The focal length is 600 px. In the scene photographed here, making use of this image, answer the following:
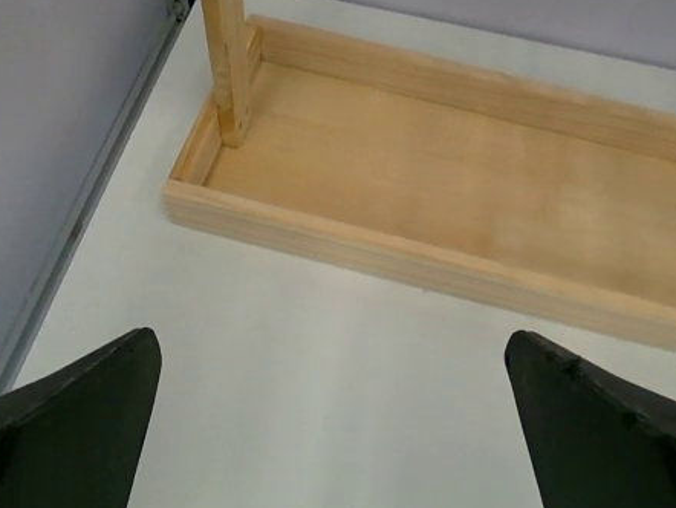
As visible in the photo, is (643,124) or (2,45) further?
(643,124)

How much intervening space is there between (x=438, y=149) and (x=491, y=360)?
22.5 centimetres

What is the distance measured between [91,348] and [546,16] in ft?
1.953

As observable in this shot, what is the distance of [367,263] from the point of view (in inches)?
20.74

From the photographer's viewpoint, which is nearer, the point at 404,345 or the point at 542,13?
the point at 404,345

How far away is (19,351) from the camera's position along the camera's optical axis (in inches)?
19.58

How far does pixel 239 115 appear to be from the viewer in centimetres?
56.3

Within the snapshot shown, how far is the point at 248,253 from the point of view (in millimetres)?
543

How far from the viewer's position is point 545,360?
0.409 feet

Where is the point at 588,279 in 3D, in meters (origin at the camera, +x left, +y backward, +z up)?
(-0.233, -0.551, -0.024)

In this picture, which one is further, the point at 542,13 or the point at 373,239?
the point at 542,13

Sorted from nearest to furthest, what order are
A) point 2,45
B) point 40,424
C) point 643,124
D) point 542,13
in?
point 40,424 < point 2,45 < point 643,124 < point 542,13

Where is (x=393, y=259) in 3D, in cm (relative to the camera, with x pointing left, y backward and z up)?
(-4.8, -51.0, -0.5)

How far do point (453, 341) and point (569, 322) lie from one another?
107 mm

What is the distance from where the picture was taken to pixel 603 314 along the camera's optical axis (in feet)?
1.639

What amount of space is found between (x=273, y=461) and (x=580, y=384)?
389mm

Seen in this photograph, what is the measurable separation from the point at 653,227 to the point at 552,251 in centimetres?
11.4

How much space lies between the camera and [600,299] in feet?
1.606

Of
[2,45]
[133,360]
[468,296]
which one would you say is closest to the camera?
[133,360]

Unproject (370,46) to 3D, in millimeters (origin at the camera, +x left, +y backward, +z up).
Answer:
(-34, -613, 212)

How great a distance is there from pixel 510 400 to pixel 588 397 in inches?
16.35

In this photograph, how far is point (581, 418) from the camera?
0.345 feet

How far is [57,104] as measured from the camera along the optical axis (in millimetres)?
530
